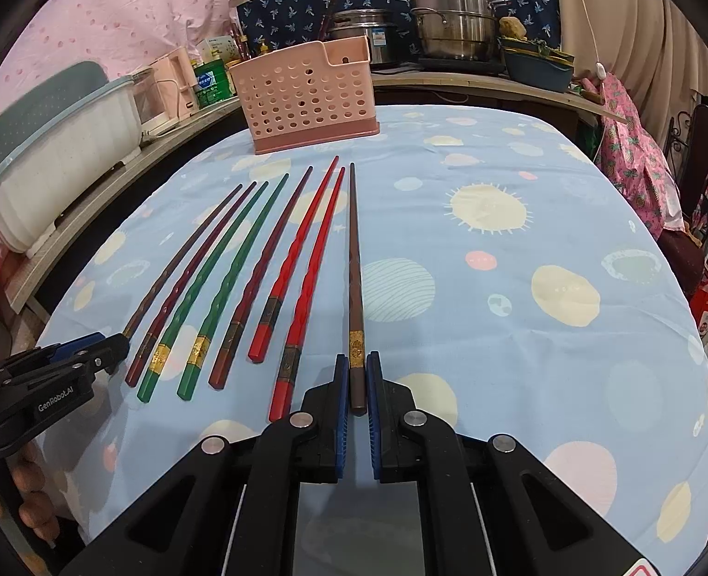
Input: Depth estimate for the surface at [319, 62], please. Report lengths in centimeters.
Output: about 27.3 centimeters
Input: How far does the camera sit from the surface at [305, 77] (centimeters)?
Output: about 29.0 centimeters
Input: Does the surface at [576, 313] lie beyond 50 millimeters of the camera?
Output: yes
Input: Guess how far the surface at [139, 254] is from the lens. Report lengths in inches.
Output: about 9.9 inches
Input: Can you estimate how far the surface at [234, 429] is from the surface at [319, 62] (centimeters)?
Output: about 38.1 centimeters
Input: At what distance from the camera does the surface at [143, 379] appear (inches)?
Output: about 5.5 inches
